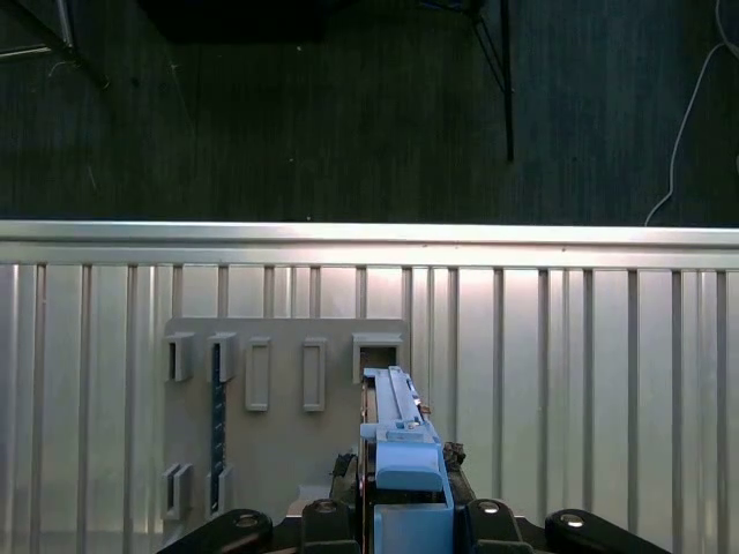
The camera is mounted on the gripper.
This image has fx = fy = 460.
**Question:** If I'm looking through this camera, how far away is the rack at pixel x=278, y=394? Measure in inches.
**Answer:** roughly 15.0 in

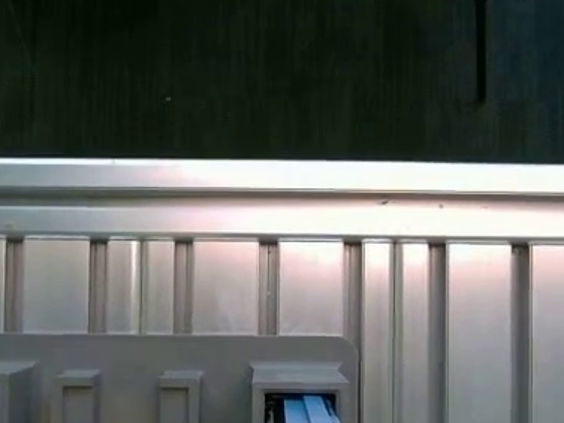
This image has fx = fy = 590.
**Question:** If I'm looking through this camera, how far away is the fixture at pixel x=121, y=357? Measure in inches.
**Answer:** roughly 10.2 in

